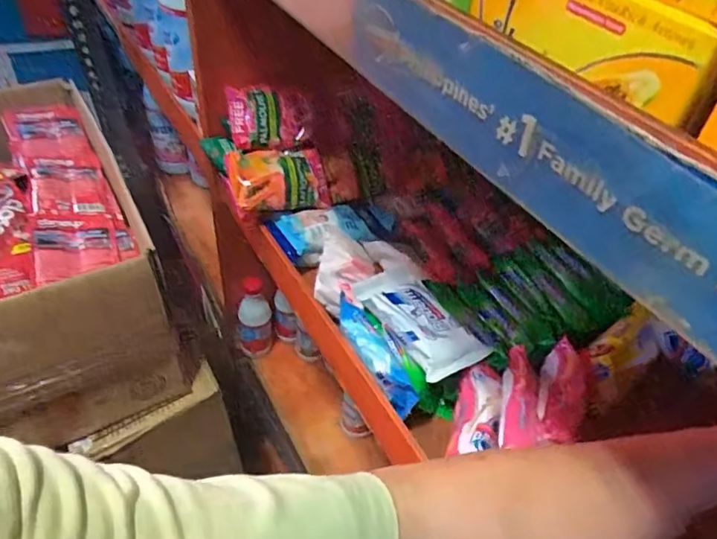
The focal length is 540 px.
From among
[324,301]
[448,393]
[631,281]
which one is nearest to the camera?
[631,281]

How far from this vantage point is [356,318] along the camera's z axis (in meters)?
0.432

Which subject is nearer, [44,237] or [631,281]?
[631,281]

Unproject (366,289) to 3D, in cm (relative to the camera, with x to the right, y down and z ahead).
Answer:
(0.6, 1.6, 43.1)

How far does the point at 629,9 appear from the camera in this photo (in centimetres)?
15.5

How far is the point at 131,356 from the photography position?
52.0 cm

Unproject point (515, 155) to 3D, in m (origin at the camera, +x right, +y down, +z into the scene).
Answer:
(0.059, -0.043, 0.202)

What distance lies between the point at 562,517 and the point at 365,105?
1.192 feet

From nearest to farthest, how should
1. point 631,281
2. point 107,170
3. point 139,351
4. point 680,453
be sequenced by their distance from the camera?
point 631,281 → point 680,453 → point 139,351 → point 107,170

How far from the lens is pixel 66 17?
77.1 centimetres

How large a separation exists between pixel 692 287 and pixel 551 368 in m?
0.269

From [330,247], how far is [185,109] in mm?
323

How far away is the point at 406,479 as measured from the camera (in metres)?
0.261

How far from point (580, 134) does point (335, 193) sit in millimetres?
390

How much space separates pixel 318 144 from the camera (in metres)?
0.538

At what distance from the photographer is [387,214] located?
55.0 centimetres

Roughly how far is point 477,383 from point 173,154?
32.94 inches

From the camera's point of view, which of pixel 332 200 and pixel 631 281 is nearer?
pixel 631 281

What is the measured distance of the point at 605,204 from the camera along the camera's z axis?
173 mm

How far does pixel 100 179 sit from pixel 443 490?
0.564 meters

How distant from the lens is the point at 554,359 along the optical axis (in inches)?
16.31

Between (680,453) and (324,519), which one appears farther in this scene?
(680,453)

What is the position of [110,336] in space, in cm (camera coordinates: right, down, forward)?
(-22.3, 6.0, 48.5)
